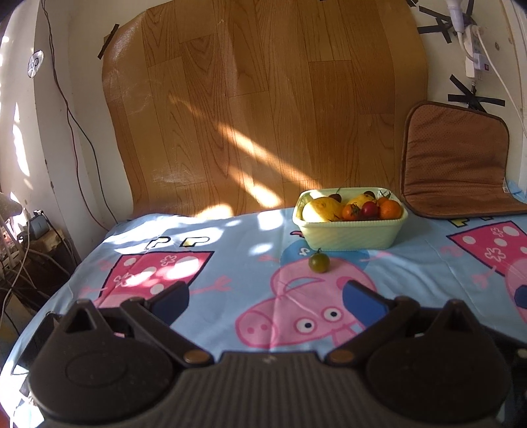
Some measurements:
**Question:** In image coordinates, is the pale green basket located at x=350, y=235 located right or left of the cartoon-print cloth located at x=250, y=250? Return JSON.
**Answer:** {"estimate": "right"}

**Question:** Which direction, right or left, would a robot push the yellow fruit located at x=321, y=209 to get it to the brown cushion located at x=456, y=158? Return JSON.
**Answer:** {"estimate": "right"}

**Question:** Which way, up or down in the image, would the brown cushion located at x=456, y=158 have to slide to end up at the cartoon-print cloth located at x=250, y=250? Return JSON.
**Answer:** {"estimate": "down"}

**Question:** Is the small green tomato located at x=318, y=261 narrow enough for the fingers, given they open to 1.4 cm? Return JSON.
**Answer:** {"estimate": false}

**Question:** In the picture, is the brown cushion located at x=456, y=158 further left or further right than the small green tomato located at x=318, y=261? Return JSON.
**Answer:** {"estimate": "right"}

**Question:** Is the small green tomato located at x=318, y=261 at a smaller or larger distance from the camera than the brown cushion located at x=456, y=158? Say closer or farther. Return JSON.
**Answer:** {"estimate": "closer"}

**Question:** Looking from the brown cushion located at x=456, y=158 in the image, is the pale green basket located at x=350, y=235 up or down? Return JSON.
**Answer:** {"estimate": "down"}

